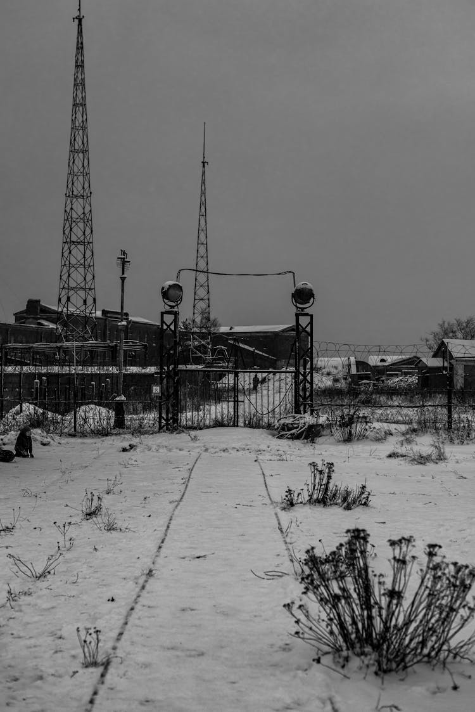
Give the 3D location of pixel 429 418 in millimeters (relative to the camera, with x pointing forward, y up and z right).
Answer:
(18562, -1932, 5963)

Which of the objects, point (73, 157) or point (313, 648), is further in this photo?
point (73, 157)

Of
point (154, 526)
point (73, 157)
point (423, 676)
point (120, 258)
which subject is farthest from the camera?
point (73, 157)

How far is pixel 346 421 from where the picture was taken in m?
17.0

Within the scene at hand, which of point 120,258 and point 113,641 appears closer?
point 113,641

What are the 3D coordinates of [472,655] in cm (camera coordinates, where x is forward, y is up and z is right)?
(363, -182, 143)

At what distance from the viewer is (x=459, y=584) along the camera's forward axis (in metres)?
3.31

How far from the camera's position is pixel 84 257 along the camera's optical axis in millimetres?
38781

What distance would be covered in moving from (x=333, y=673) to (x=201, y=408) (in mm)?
26070

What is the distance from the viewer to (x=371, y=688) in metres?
3.22

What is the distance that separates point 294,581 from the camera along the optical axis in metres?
5.01

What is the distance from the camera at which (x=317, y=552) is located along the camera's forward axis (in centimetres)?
583

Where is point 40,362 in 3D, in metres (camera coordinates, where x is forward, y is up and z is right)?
(34.09, -0.36, -11.28)

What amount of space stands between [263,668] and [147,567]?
2107 mm

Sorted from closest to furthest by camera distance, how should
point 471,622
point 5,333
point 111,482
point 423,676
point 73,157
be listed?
point 423,676 → point 471,622 → point 111,482 → point 73,157 → point 5,333

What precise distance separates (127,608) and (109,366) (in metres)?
25.3

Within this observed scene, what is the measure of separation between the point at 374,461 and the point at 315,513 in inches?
239

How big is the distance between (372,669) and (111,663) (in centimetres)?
152

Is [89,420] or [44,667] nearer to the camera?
[44,667]

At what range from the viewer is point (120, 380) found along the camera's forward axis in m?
19.0

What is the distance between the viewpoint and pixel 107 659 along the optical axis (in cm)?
354

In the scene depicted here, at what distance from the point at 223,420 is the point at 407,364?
158ft

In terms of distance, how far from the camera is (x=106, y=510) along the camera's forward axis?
25.4 feet
